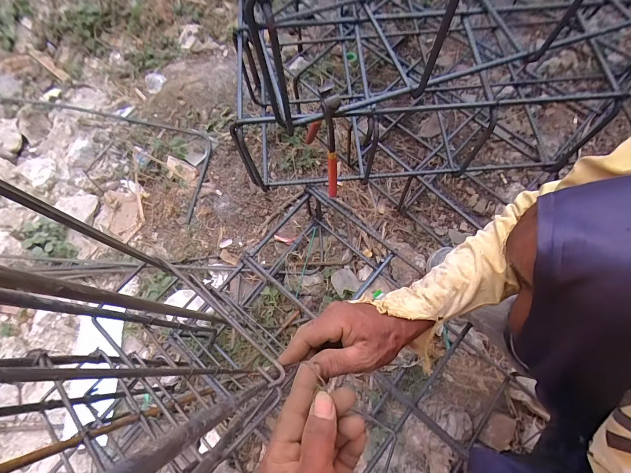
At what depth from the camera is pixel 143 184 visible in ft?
2.898

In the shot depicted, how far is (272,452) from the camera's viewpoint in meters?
0.252

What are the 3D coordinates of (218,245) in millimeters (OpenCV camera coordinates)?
(-248, 23, 830)

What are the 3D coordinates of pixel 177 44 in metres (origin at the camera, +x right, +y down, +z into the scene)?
(-0.456, -0.637, 1.077)

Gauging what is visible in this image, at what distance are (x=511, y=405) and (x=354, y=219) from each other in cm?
54.5

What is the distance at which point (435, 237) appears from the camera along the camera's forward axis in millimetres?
837

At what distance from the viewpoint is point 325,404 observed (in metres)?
0.265

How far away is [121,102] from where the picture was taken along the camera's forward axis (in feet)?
3.202

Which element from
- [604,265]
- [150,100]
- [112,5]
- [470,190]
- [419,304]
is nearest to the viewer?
[604,265]

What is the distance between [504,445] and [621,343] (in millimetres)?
653

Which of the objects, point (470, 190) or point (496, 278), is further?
point (470, 190)

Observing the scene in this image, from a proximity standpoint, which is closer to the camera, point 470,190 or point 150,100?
point 470,190

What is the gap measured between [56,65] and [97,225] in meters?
0.631

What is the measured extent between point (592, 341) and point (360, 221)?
0.658 m

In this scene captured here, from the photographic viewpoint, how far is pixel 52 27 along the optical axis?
1.071m

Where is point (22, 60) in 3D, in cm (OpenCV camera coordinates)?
(-96.3, -58.0, 106.8)

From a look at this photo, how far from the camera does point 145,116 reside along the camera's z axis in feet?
3.123

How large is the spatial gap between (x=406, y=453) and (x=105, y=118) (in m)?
1.176

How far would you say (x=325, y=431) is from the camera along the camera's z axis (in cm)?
24.6

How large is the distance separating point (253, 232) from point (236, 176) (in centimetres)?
17.1

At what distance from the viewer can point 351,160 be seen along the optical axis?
888mm

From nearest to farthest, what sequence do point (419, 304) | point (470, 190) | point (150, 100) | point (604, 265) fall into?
1. point (604, 265)
2. point (419, 304)
3. point (470, 190)
4. point (150, 100)
